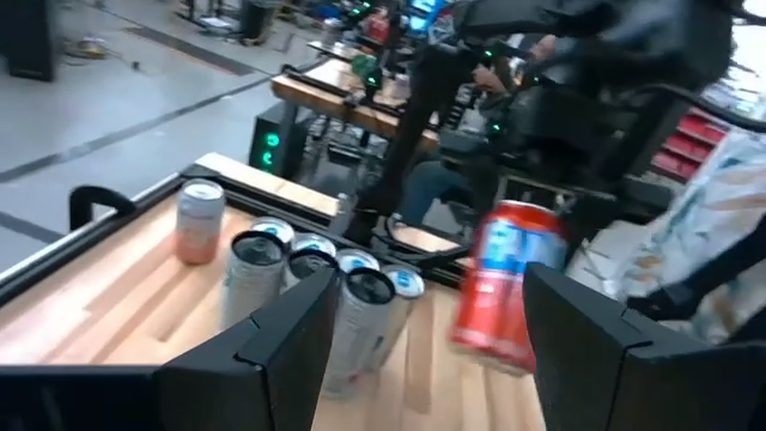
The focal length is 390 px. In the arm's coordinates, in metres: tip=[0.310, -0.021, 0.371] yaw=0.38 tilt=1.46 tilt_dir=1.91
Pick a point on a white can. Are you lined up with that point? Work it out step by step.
White can: pixel (309, 259)
Where the gripper would land if it went straight down: below the image
Error right in the image ≈ -0.035 m
Error up in the image ≈ 0.246 m
Image right, in the arm's axes = (cos(yaw), sin(yaw)) = (cos(0.38), sin(0.38)) = (0.929, 0.371)
Image up, in the arm's axes = (-sin(yaw), cos(yaw)) = (-0.371, 0.929)
Move = error right × image right + error up × image up = -0.035 × (0.929, 0.371) + 0.246 × (-0.371, 0.929) = (-0.124, 0.216) m
Target = tip + move = (0.310, -0.021) + (-0.124, 0.216) = (0.186, 0.195) m
Length of the move = √((-0.124)² + 0.216²) = 0.249 m
Lined up (within 0.02 m)? 0.249 ≥ 0.02, so no
